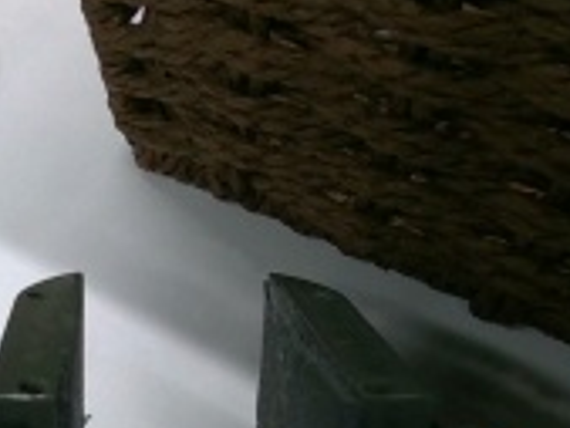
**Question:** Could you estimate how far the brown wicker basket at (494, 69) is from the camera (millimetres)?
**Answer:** 109 mm

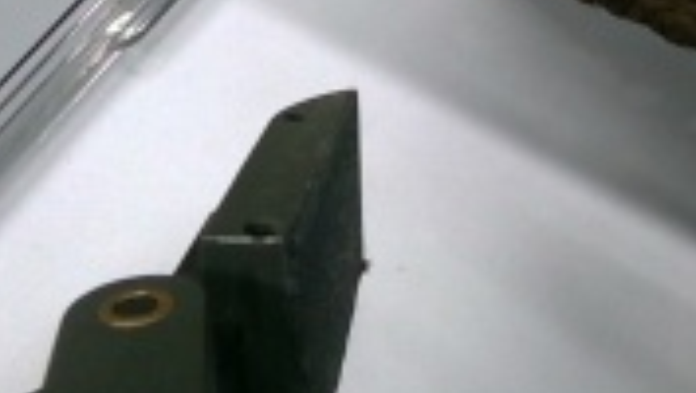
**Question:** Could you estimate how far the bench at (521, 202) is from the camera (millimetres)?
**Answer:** 143 mm

